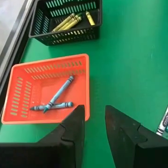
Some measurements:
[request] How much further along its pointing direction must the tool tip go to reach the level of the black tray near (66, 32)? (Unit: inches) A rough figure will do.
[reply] 9 in
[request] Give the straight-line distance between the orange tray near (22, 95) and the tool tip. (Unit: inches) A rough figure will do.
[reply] 9 in
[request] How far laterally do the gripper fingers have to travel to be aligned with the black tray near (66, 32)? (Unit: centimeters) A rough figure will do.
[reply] Left by 4 cm
